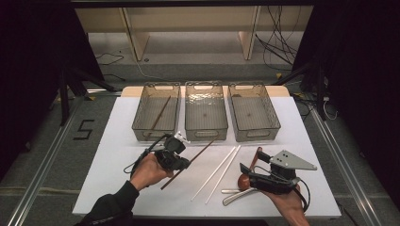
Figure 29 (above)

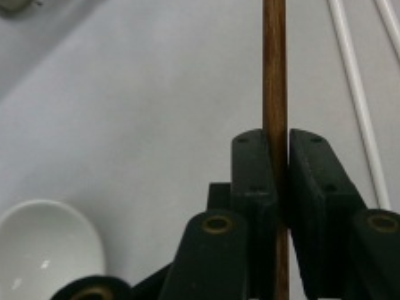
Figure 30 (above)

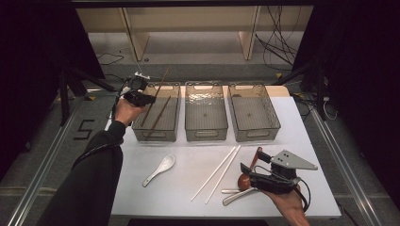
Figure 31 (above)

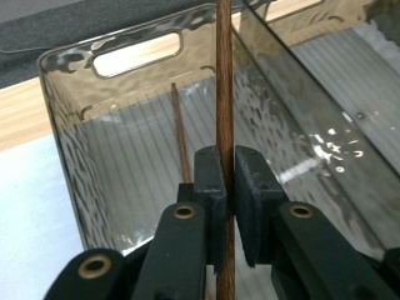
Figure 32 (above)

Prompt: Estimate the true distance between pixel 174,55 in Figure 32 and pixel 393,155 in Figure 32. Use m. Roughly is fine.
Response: 0.23 m.

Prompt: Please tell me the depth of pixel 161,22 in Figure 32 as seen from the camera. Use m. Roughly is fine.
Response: 0.23 m.

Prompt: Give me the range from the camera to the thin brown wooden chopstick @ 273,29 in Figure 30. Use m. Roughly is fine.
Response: 0.09 m.

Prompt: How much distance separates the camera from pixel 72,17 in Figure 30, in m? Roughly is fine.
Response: 0.19 m.

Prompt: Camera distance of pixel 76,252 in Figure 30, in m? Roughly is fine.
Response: 0.17 m.

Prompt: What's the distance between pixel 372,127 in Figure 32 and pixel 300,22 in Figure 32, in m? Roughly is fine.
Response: 0.14 m.

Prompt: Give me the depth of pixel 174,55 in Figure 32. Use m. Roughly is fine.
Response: 0.26 m.

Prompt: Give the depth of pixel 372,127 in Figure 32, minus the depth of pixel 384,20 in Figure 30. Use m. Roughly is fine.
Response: 0.07 m.

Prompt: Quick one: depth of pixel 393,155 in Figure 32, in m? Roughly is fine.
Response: 0.25 m.

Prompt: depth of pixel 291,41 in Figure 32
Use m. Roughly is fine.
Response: 0.31 m.

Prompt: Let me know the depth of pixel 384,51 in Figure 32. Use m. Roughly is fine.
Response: 0.30 m.

